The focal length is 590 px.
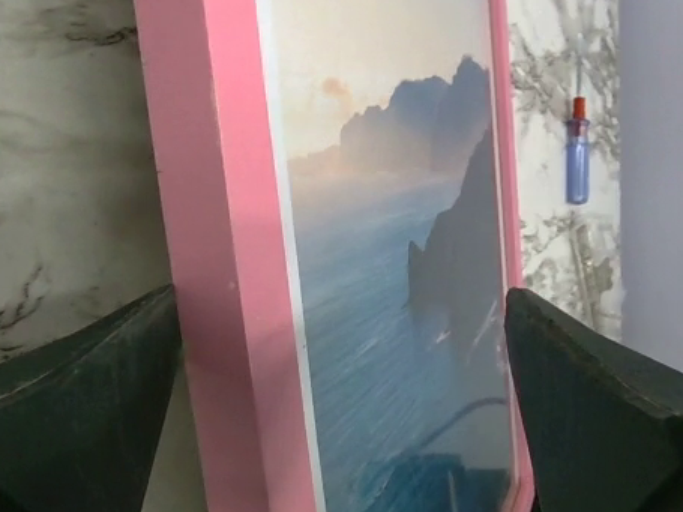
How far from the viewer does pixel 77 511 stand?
0.098 meters

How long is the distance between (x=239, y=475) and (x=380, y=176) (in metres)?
0.117

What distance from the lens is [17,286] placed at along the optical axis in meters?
0.190

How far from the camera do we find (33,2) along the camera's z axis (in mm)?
188

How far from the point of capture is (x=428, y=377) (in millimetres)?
255

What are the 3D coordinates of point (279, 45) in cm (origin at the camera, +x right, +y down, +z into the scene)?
(-1.7, -5.8, 16.1)

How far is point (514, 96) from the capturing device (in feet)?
1.528

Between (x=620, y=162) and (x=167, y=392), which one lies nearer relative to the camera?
(x=167, y=392)

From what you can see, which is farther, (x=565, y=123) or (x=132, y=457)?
(x=565, y=123)

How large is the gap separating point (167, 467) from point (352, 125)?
150 millimetres

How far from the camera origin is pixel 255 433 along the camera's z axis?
14.1cm

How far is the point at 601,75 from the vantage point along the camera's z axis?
64.0 cm

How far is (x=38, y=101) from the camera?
0.628 feet

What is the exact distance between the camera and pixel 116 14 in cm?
20.9

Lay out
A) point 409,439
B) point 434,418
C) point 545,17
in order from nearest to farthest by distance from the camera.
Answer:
point 409,439 → point 434,418 → point 545,17

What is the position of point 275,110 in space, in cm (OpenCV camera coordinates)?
(-1.8, -3.9, 15.9)

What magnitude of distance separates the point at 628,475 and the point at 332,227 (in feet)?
0.400

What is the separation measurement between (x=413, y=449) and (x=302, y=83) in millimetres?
148

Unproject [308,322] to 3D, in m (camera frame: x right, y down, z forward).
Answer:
(-0.009, 0.019, 0.170)

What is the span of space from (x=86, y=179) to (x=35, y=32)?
0.049 m

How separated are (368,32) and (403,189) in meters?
0.062

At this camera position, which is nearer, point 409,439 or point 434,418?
point 409,439

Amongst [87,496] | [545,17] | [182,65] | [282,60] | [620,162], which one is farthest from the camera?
[620,162]
